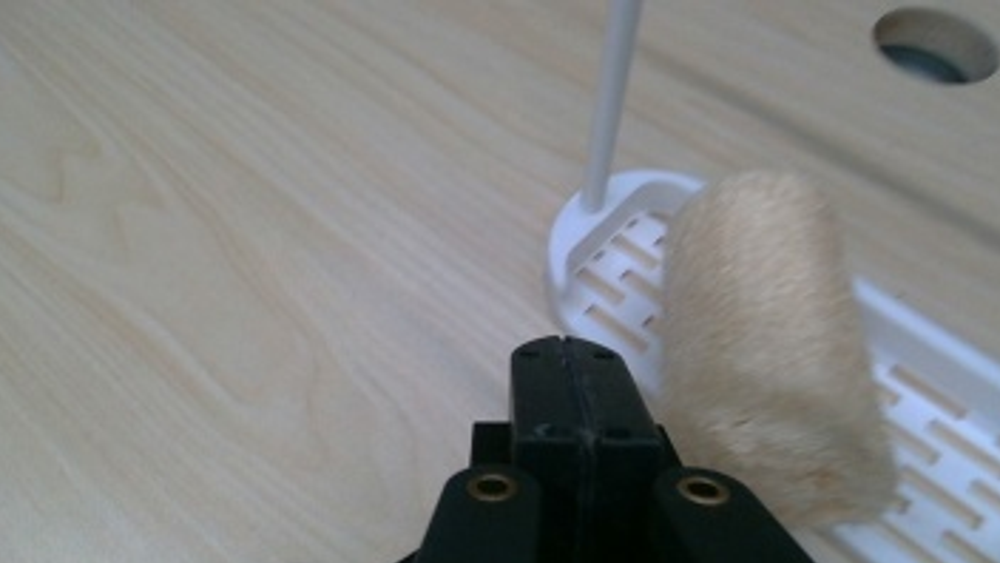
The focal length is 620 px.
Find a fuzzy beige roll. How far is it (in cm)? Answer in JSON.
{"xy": [768, 413], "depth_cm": 12.1}
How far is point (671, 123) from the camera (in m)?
0.23
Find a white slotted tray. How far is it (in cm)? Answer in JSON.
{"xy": [990, 518], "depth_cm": 16.1}
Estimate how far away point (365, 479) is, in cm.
16.9
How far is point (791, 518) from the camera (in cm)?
13.2
